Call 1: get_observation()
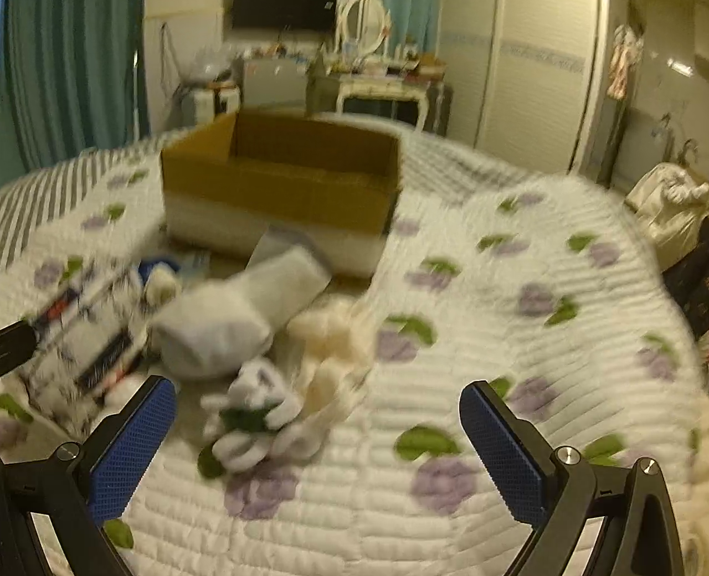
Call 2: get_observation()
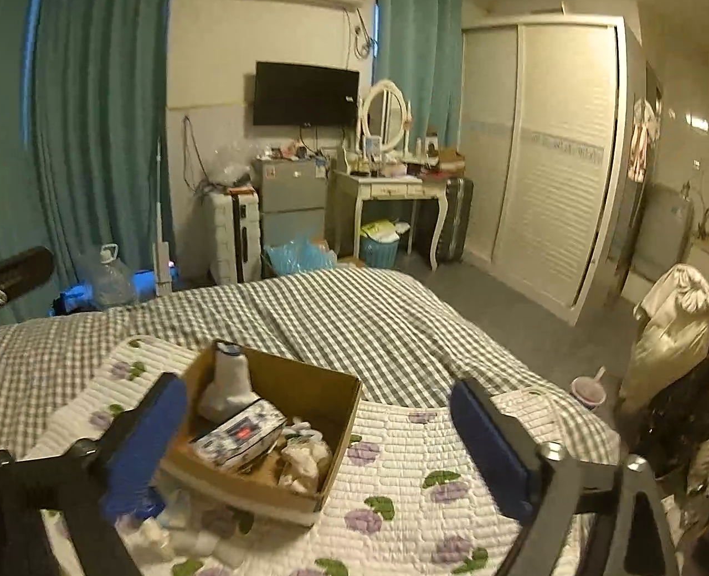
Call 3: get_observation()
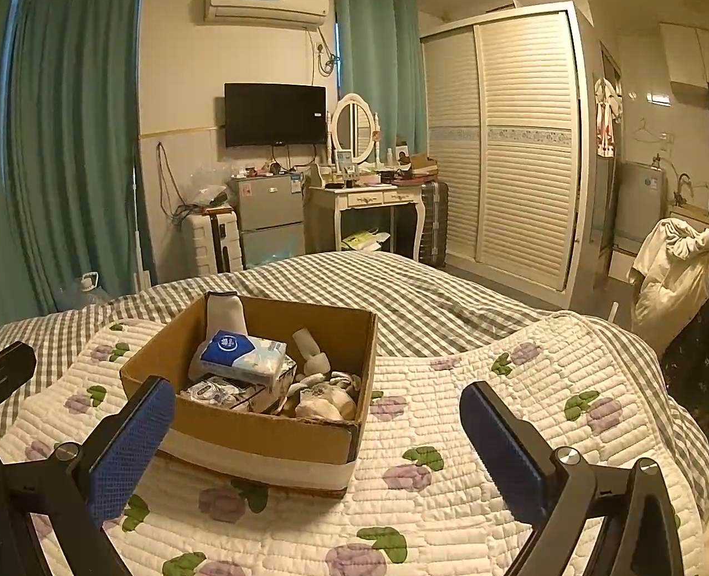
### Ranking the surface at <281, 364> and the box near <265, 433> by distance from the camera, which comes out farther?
The surface at <281, 364>

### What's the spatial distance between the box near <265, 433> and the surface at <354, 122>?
Approx. 247.0 centimetres

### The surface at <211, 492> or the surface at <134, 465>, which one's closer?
The surface at <134, 465>

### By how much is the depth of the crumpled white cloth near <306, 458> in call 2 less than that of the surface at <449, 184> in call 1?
14.8 centimetres

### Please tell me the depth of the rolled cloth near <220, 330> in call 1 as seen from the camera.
Approx. 18.3 centimetres

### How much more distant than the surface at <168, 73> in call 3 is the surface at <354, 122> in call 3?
Approx. 73.3 centimetres

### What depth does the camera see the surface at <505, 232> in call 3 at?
Approx. 231.1 centimetres

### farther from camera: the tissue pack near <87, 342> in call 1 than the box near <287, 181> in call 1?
No

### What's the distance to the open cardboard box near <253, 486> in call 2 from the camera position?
Approx. 28.3 centimetres

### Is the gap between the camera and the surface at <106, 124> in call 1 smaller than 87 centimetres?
No

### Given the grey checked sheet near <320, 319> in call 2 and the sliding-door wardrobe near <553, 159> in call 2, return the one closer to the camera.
The grey checked sheet

